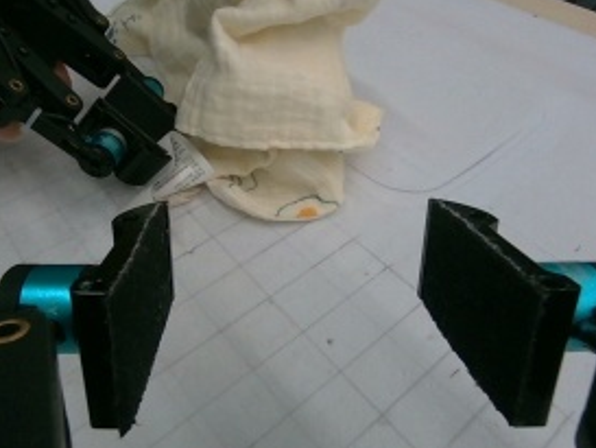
[request] How far is the spot at (182, 342) from me, looking through this camera?
Options: 0.17 m | 0.09 m
[reply] 0.17 m
[request] Along the viewing direction, how far away is the spot at (252, 396)?
Options: 0.16 m | 0.48 m | 0.23 m | 0.33 m
[reply] 0.16 m
[request] What is the Euclidean distance between the spot at (99, 335) and the spot at (182, 342)?
Options: 0.11 m | 0.47 m | 0.23 m
[reply] 0.11 m
[request] What's the camera's distance to the spot at (498, 88)?
Options: 0.30 m | 0.49 m | 0.80 m
[reply] 0.30 m
[request] Depth to the spot at (346, 258), please.
Options: 0.10 m | 0.20 m | 0.41 m | 0.83 m
[reply] 0.20 m
